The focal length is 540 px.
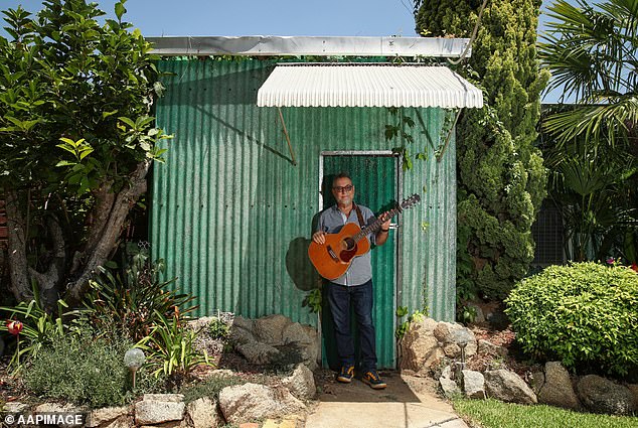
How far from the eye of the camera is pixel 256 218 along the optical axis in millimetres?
6418

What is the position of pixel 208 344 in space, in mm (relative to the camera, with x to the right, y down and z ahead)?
(-1211, 1437, 5902)

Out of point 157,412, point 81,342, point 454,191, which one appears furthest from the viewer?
point 454,191

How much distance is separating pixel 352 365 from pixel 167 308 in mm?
2125

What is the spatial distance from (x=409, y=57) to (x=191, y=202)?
3138 millimetres

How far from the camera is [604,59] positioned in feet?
25.7

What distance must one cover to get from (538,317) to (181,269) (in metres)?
4.06

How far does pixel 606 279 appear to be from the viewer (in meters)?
5.79

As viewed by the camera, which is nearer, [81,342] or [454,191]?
[81,342]

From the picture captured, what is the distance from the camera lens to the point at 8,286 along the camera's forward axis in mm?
6297

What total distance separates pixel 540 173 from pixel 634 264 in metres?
2.52

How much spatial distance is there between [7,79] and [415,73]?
420cm

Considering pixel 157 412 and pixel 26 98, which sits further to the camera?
pixel 26 98

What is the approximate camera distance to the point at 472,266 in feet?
23.5

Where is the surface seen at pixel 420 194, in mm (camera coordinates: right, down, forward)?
(1214, -230, 6449)

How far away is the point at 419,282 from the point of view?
6.41 metres

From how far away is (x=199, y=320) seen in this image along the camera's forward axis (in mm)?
6129

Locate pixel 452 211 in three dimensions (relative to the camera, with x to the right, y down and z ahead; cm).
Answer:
(161, -2, 647)

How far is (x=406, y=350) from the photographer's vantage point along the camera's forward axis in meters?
6.30

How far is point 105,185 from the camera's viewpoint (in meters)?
6.06

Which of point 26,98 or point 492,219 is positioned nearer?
point 26,98

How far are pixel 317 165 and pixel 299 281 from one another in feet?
4.58

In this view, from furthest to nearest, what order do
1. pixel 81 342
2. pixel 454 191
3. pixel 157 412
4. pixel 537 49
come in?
pixel 537 49
pixel 454 191
pixel 81 342
pixel 157 412
